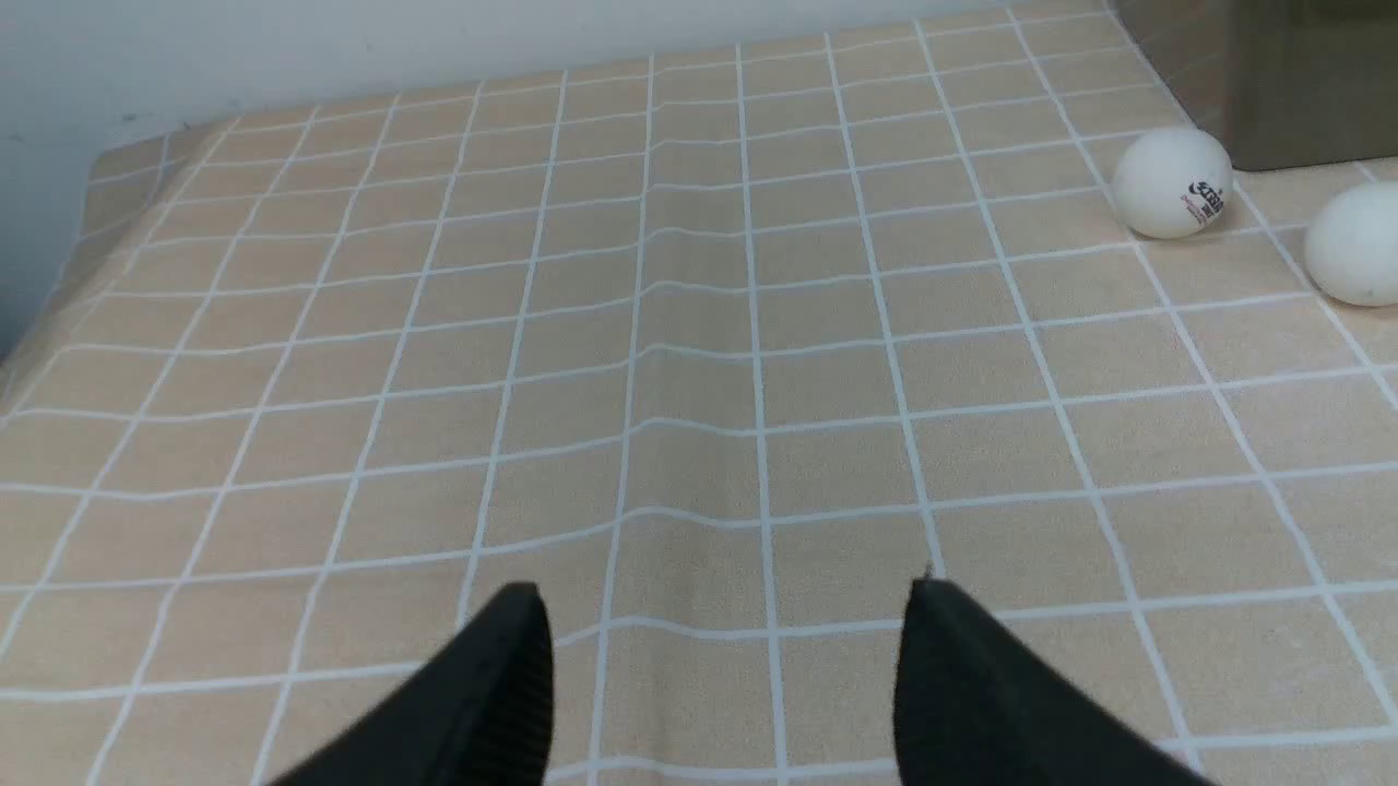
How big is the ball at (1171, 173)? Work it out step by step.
Physical size ≈ 3.9 cm
Endpoints: (1171, 128), (1171, 238)
Apparent size = 238 - 128 = 110 px
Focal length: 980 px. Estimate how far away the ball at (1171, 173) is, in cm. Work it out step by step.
Distance from the camera = focal length * physical size / apparent size = 980 * 3.9 / 110 = 34.7 cm
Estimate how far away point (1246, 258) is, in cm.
36.0
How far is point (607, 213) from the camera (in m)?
0.443
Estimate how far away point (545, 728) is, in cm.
11.3
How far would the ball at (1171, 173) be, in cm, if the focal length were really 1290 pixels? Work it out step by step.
Distance from the camera = focal length * physical size / apparent size = 1290 * 3.9 / 110 = 45.7 cm
